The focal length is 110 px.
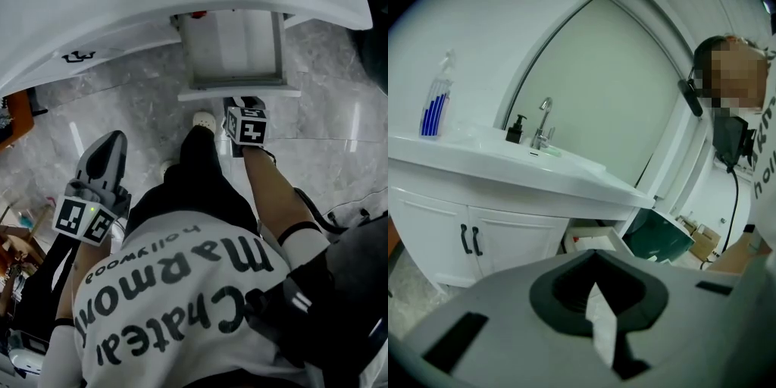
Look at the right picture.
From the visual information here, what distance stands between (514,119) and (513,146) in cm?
43.6

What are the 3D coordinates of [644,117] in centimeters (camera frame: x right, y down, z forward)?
(67.4, -86.4, 101.7)

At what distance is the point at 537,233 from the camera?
0.35 meters

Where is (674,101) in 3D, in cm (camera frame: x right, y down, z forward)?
(124.5, -131.5, 101.5)

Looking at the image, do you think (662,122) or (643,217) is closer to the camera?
(643,217)

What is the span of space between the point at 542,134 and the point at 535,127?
0.971ft

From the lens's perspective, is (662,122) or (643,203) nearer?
(643,203)

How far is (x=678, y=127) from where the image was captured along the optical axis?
103.0cm

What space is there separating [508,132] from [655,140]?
157.6 cm

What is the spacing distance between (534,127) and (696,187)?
3606mm

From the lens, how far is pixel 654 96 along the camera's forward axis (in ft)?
3.00

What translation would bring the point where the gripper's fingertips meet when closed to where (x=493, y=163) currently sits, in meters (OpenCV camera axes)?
(-0.190, -0.111, 0.078)

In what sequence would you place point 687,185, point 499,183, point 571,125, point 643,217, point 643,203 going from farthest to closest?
point 687,185 > point 643,217 > point 571,125 > point 643,203 > point 499,183

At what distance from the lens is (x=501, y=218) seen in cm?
28.1

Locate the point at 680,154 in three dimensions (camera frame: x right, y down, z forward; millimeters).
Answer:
(1792, -737, 1576)

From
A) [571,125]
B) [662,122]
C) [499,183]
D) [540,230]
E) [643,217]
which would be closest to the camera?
[499,183]

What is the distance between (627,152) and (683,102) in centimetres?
117.6

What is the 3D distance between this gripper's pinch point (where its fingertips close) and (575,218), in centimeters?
27.3

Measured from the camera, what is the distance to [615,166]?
3.952 feet

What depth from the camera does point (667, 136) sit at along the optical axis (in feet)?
3.81

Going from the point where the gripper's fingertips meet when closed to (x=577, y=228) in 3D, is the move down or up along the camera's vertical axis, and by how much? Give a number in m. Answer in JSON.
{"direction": "down", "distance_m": 0.086}

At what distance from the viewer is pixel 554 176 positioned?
0.24 meters

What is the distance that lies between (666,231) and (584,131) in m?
1.12

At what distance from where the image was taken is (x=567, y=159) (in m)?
0.70

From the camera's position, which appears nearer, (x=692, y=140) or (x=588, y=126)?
(x=588, y=126)

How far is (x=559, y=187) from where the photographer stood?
0.26 meters

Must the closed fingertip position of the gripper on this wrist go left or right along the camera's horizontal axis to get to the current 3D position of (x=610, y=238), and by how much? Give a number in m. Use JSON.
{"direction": "right", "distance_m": 0.118}
